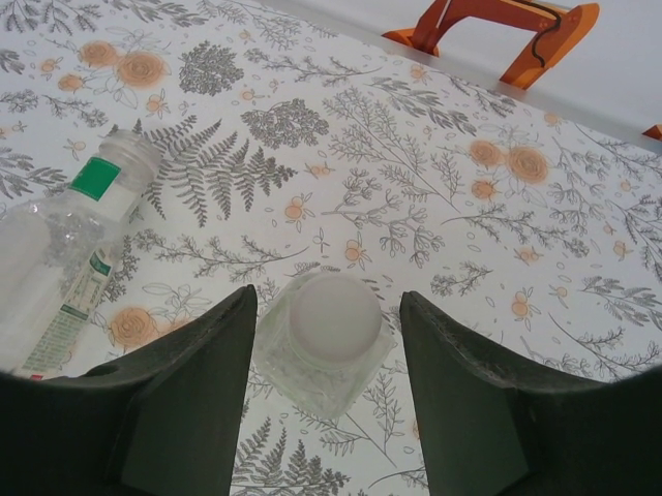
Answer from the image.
what's the side-to-side gap from the fingers to the white cap near <334, 314>
(in centimeters)
right 0.2 cm
